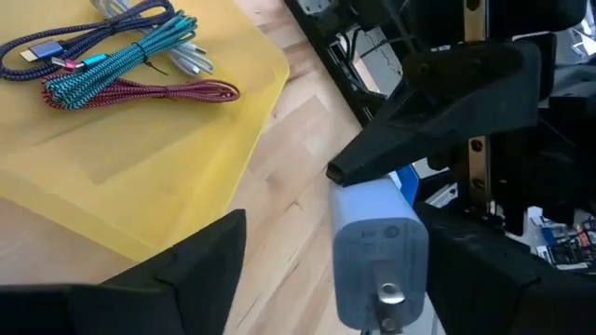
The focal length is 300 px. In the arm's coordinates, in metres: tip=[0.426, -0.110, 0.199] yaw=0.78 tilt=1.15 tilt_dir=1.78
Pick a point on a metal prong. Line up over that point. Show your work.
Metal prong: pixel (389, 297)
Spot straight below the gripper: (113, 281)
Gap right in the picture ≈ -0.003 m
Gap up in the picture ≈ -0.027 m
Picture right, in the arm's axes = (cos(yaw), sin(yaw)) = (cos(0.78), sin(0.78)) = (0.711, 0.703)
Picture up, in the arm's axes = (-sin(yaw), cos(yaw)) = (-0.703, 0.711)
Move = gap right × picture right + gap up × picture up = -0.003 × (0.711, 0.703) + (-0.027) × (-0.703, 0.711) = (0.017, -0.021) m
New position = tip + move = (0.426, -0.110) + (0.017, -0.021) = (0.443, -0.131) m
Length of the move = √(0.017² + (-0.021)²) = 0.027 m
Lined up to begin with (within 0.02 m)? 0.027 ≥ 0.02, so no
